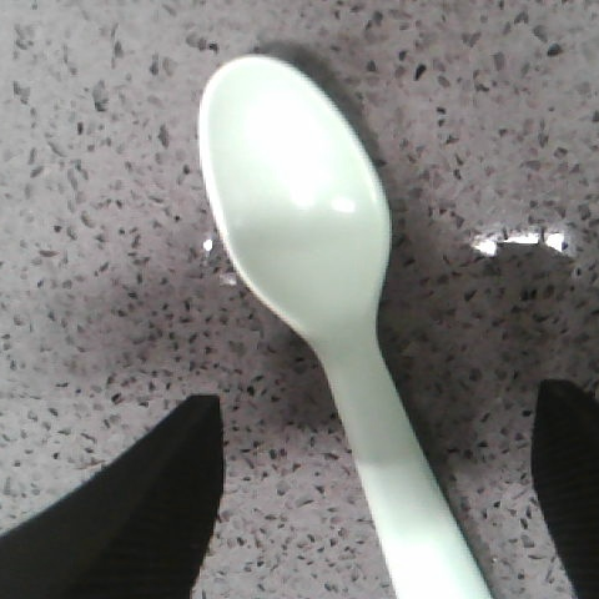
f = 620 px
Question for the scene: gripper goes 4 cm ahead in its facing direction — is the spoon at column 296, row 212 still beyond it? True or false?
False
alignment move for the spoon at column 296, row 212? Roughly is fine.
2 cm to the left; 4 cm up
